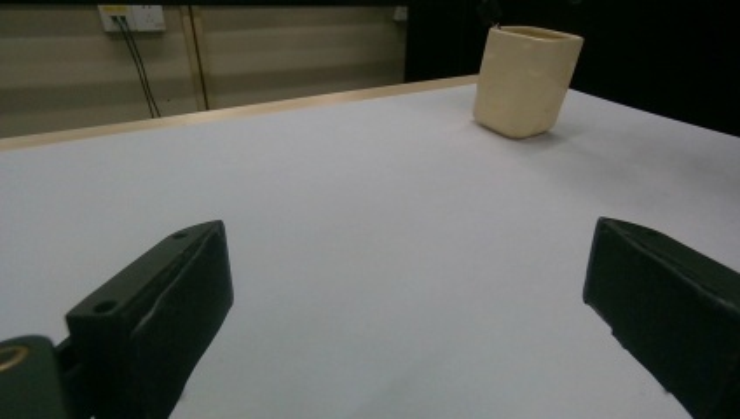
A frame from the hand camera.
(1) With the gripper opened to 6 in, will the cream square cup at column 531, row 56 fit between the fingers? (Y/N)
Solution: Y
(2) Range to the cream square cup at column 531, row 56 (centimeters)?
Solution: 38.5
